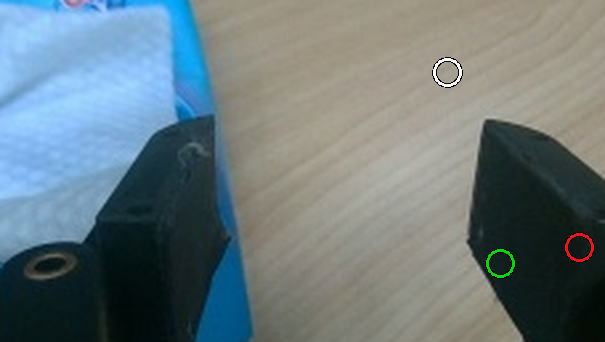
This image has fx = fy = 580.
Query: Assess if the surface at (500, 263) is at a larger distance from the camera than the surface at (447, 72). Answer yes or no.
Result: No.
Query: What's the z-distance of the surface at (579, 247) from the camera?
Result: Somewhere near 2.9 inches.
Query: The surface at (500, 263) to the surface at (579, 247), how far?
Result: ~0.9 inches
